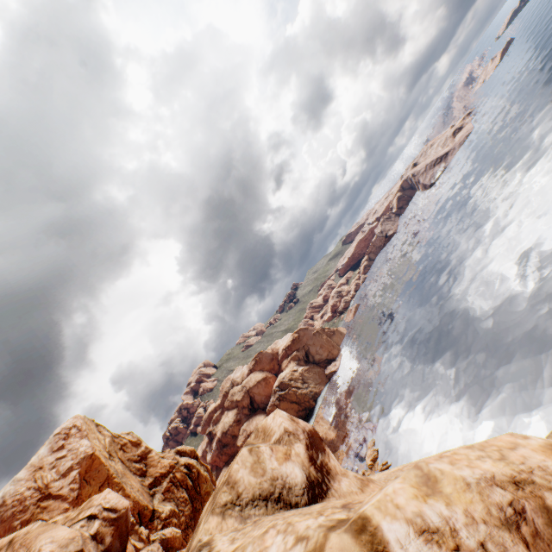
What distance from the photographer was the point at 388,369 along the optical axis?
65938mm

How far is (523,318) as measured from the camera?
126ft

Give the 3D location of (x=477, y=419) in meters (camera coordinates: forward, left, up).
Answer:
(35.91, -26.20, -18.68)

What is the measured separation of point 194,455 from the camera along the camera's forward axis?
48.0 metres

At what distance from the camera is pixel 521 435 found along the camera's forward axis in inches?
88.4

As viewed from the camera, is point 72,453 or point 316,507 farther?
point 72,453

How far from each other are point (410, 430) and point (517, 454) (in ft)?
180

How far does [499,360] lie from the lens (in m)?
38.0

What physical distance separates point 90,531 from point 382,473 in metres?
10.6

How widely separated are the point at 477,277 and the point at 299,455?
64.1 m

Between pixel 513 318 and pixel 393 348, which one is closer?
pixel 513 318

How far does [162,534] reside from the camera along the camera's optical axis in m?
25.9

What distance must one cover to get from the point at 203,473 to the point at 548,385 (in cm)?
4850

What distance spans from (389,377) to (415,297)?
2441 centimetres

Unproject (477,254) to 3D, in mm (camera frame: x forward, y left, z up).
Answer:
(59250, -43234, 4536)

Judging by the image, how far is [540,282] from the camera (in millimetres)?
39406

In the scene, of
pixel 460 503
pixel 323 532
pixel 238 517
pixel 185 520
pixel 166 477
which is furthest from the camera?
pixel 166 477

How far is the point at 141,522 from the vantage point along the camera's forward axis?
32594mm

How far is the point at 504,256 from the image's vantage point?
166 ft

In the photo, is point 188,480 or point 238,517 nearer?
point 238,517

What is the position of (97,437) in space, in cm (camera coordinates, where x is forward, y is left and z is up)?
(3681, 2376, -2157)

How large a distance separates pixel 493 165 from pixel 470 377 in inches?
2713

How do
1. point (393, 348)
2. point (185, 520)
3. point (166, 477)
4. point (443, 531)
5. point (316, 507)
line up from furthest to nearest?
point (393, 348), point (166, 477), point (185, 520), point (316, 507), point (443, 531)
